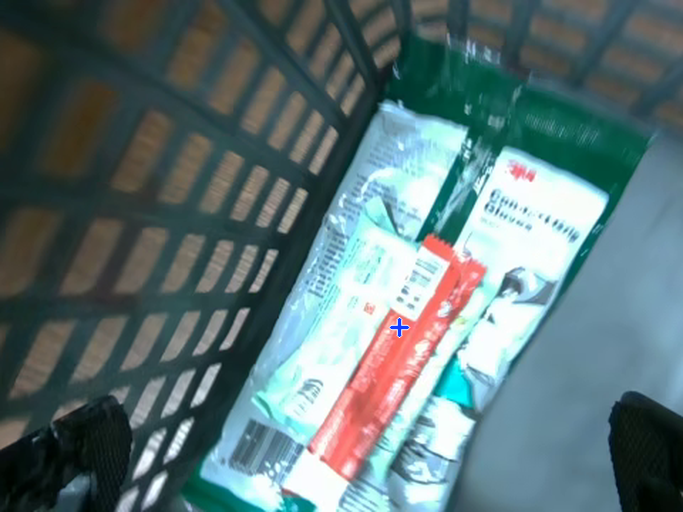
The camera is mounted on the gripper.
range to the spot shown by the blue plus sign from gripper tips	12.3 cm
